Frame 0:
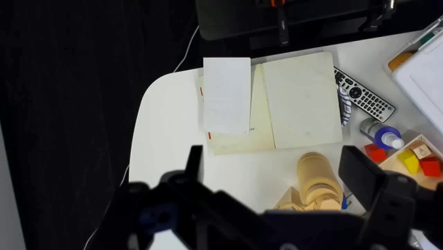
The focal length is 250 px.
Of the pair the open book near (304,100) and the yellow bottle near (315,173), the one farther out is the open book.
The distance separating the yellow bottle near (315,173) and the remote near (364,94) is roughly 26 cm.
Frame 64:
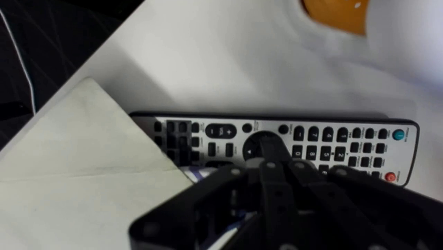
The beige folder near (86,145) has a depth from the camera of 17 cm.
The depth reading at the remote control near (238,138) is 18 cm.
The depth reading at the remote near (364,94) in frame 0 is 66 cm.
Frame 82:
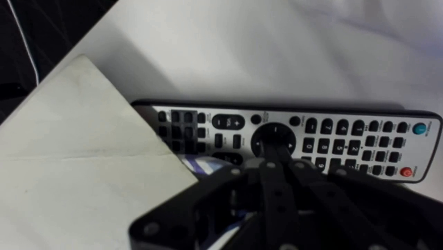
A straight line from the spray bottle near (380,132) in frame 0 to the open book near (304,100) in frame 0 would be 19 cm long.
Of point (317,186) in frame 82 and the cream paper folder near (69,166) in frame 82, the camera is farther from the cream paper folder near (69,166) in frame 82.
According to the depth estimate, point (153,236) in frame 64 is 8 cm from the camera.
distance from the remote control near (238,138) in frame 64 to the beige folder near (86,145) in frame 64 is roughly 10 cm
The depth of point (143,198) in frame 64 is 17 cm.
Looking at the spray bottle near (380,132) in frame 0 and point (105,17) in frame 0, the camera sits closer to the spray bottle near (380,132) in frame 0.
